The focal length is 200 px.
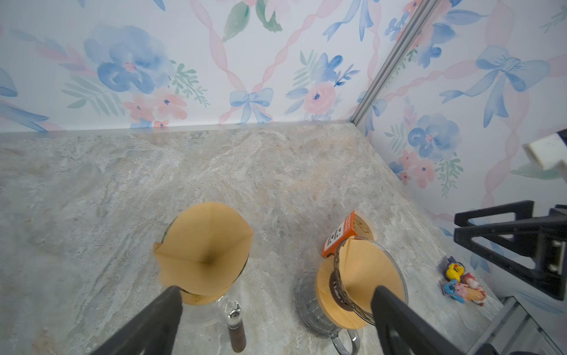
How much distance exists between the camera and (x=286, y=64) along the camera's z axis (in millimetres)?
595

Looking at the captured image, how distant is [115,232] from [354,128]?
0.845 meters

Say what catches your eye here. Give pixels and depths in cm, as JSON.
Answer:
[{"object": "mug", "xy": [309, 304], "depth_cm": 33.9}]

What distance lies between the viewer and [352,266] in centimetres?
31.5

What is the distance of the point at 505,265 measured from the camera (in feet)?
0.647

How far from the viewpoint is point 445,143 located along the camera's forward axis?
638mm

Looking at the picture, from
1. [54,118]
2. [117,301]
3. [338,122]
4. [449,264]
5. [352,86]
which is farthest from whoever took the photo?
[338,122]

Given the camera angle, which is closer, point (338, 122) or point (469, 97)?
point (469, 97)

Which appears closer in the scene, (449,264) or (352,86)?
(449,264)

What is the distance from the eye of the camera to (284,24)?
0.512m

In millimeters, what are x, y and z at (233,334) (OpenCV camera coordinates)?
(-63, 196, 272)

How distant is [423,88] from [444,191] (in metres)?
0.331

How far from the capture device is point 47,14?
1.130 ft

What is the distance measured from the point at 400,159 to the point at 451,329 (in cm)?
51.7

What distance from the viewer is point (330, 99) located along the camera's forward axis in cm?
77.7

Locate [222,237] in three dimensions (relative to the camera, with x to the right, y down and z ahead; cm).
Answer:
(-7.2, 6.6, 24.9)

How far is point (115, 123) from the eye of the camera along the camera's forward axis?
517 millimetres

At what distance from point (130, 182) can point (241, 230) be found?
34.6cm
